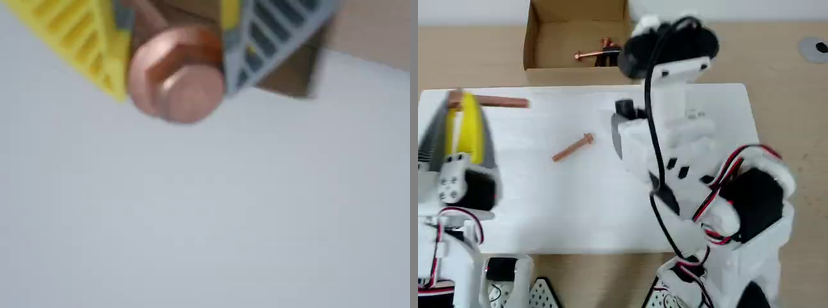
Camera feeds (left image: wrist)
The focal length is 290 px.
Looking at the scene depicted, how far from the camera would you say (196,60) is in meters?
0.084

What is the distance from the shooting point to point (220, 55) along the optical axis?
0.086m

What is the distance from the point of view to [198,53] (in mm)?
84

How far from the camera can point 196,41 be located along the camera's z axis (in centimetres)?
8.4
